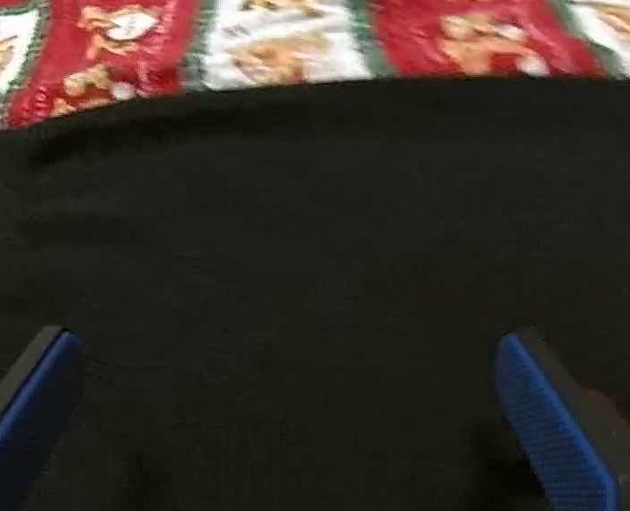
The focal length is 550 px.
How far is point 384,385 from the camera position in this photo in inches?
6.64

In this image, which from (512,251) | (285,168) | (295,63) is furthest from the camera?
(295,63)

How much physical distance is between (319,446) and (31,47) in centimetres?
26.1

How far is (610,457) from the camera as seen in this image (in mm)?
73

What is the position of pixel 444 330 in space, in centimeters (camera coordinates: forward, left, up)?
(17.6, -4.2, -2.5)

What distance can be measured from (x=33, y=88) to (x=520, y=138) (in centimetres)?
23.8

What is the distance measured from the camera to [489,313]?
0.177 m

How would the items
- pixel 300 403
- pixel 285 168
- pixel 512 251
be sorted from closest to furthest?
1. pixel 300 403
2. pixel 512 251
3. pixel 285 168

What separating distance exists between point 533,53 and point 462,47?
34mm

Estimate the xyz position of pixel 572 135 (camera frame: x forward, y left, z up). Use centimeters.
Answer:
(20.5, -10.7, 4.6)

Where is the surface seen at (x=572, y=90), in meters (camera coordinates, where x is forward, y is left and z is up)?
(0.213, -0.113, 0.069)

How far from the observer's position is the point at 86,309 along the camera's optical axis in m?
0.186

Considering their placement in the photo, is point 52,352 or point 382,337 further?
point 382,337

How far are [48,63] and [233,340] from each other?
0.194 metres

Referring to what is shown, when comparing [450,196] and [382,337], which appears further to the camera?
[450,196]

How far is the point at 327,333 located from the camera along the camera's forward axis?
0.586 ft

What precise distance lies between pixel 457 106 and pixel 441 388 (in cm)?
11.6

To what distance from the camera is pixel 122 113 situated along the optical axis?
0.226m

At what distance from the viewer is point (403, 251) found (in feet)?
0.629

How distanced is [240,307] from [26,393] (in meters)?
0.099

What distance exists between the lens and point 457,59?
0.232 metres

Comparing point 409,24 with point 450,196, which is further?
point 409,24

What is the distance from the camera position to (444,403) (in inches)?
6.47
